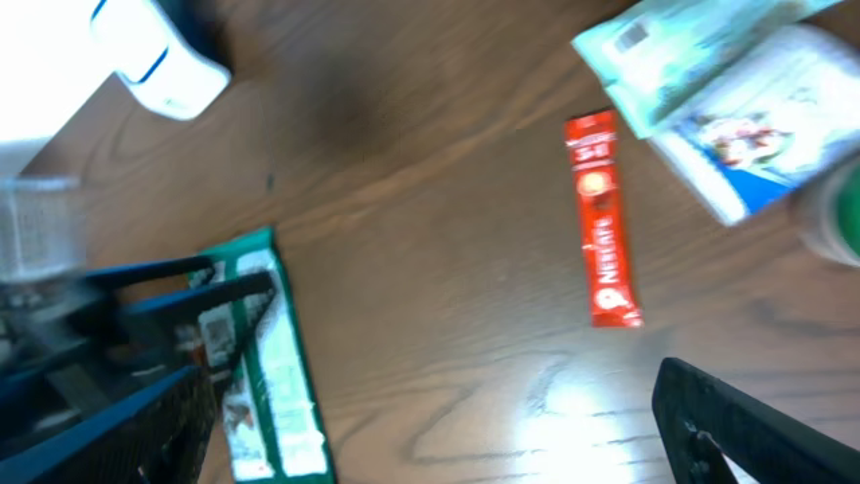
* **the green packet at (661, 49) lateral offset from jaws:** right by 15.0 centimetres
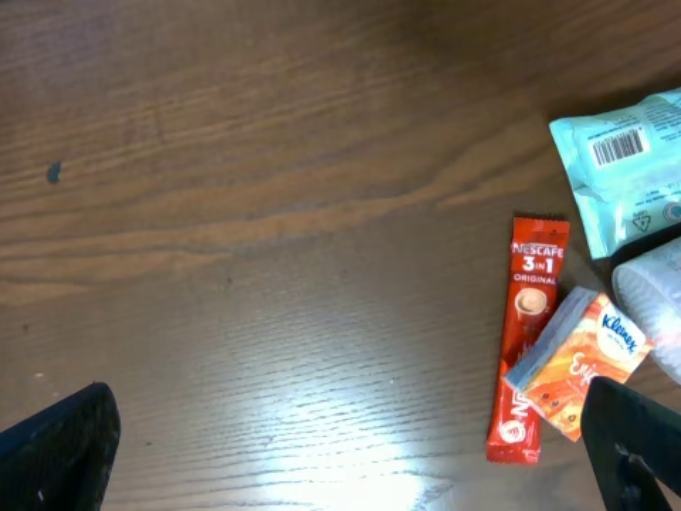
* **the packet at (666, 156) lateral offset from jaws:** right by 17.9 centimetres
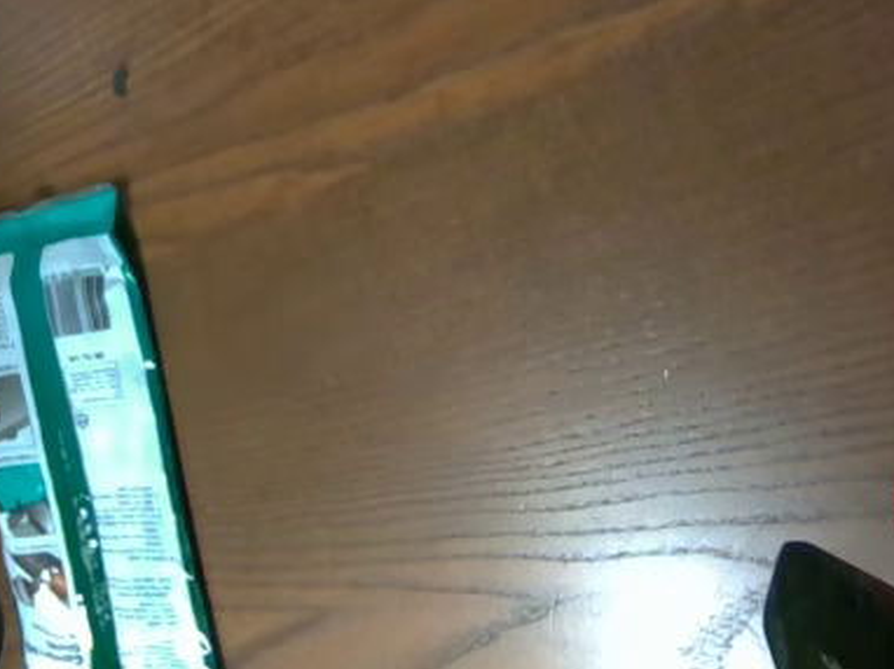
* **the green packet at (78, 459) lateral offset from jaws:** left by 15.0 centimetres
